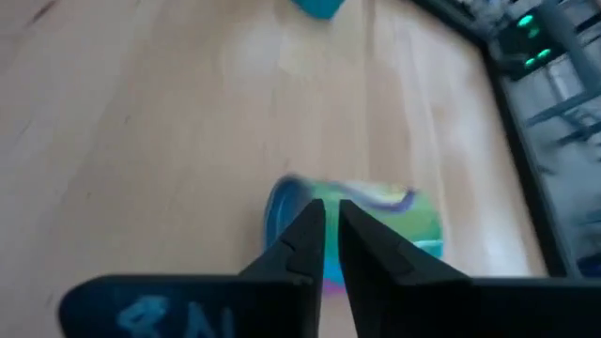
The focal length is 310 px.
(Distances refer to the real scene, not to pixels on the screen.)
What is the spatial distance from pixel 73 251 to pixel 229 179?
85 mm

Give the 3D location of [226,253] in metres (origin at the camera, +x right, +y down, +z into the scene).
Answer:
(-0.041, 0.048, 0.170)

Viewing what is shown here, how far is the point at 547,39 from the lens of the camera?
2675mm

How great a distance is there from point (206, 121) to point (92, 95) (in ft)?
0.21

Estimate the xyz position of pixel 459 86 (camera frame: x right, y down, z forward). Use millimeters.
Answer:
(217, -109, 408)

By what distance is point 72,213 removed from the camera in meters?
0.14

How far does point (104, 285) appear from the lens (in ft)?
0.11

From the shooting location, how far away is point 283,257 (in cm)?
6.6

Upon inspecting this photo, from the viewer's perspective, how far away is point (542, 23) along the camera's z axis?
2.74 meters

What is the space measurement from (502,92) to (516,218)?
204 millimetres

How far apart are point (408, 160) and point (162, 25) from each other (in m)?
0.23

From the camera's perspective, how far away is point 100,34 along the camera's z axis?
0.19m

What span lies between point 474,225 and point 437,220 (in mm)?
166

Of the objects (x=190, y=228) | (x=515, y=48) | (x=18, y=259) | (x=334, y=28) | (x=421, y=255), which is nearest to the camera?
(x=421, y=255)

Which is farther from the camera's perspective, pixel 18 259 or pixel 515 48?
pixel 515 48

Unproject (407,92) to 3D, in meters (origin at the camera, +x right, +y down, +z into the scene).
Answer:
(0.119, -0.083, 0.336)

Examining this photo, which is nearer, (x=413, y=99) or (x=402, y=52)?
(x=413, y=99)

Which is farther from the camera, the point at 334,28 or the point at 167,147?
the point at 334,28

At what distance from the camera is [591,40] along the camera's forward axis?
2.71 metres

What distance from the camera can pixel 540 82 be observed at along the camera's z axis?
295.1 cm

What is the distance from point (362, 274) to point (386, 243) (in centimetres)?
1.3

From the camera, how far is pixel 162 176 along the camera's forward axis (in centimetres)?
17.1

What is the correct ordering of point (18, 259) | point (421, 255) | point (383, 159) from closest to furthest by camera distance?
point (421, 255), point (18, 259), point (383, 159)
